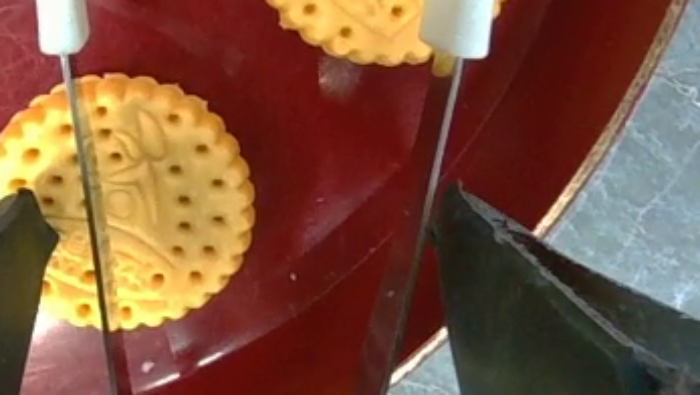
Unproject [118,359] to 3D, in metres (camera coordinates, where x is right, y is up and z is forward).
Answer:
(-0.043, -0.030, 0.162)

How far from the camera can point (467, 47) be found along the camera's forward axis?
0.124 metres

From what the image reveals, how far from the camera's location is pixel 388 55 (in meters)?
0.149

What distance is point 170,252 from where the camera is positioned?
5.80 inches

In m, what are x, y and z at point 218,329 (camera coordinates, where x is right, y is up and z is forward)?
(-0.026, -0.026, 0.175)

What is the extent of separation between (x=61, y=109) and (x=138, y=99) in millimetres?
13

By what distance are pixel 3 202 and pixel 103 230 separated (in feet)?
0.057

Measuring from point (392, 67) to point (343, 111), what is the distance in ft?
0.040

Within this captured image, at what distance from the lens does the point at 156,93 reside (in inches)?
5.50

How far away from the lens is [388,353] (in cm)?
15.5

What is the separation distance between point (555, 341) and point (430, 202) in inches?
2.51

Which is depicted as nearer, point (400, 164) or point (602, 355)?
point (602, 355)

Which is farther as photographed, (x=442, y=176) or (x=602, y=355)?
(x=442, y=176)

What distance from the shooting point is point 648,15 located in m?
0.143

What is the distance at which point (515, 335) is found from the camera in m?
0.114

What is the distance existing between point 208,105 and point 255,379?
5.4cm

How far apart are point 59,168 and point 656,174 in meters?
0.116

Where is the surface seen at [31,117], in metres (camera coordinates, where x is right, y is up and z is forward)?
(-0.053, 0.013, 0.140)

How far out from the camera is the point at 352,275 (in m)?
0.175

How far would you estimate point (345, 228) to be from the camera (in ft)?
0.564
